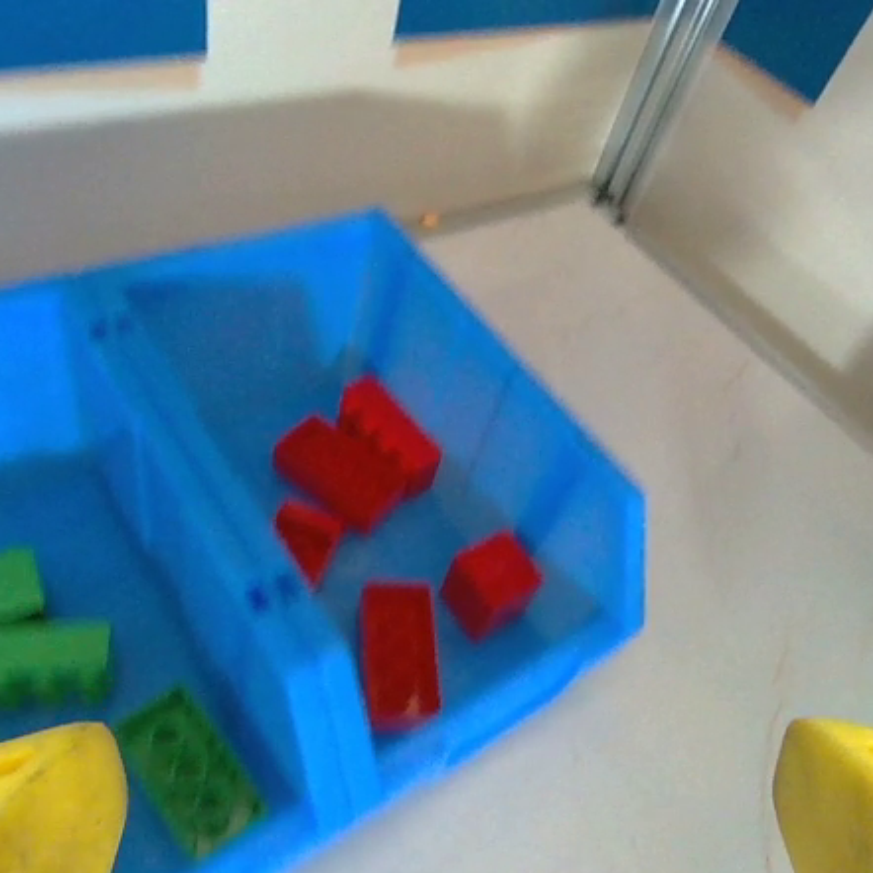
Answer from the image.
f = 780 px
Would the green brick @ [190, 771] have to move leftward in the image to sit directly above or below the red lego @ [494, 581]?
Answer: no
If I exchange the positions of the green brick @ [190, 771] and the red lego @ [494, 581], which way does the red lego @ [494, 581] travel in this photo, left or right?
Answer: left
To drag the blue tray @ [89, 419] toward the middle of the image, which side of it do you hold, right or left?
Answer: right
